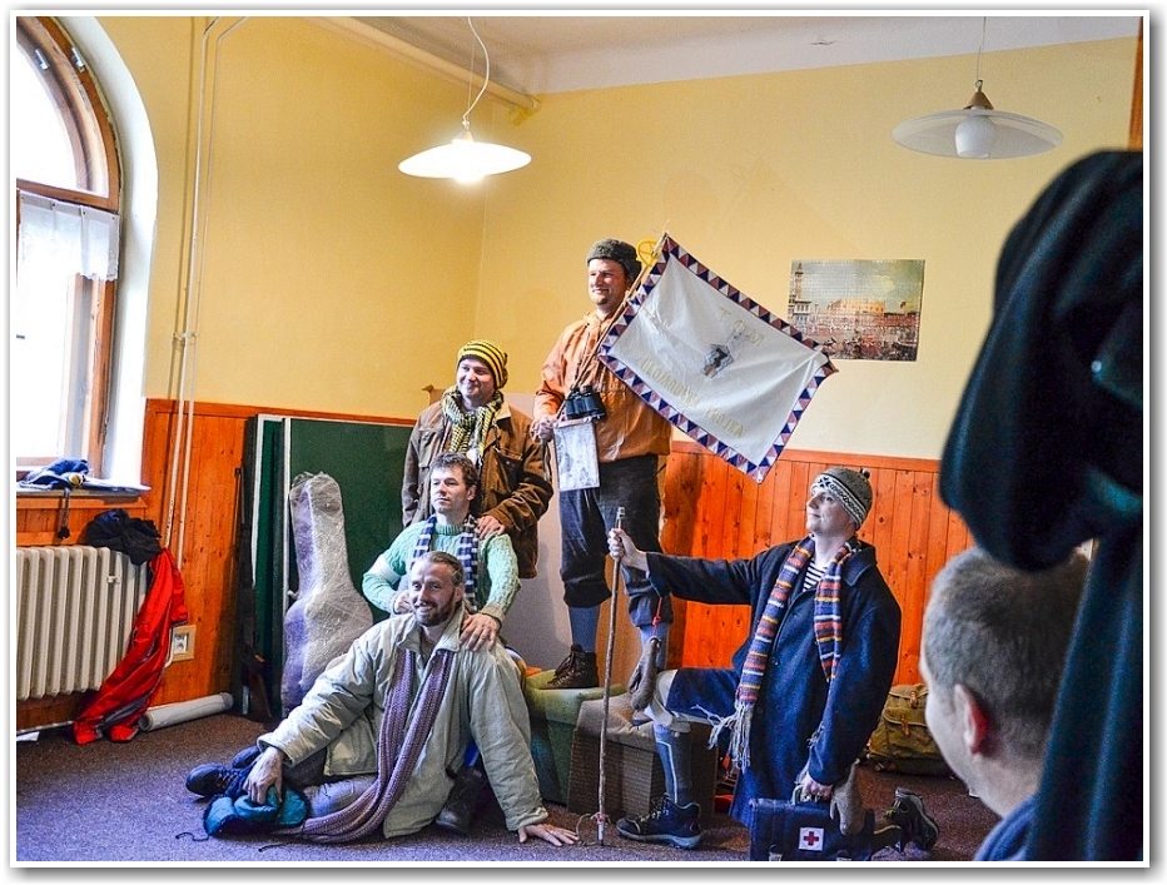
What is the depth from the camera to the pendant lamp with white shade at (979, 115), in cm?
245.5
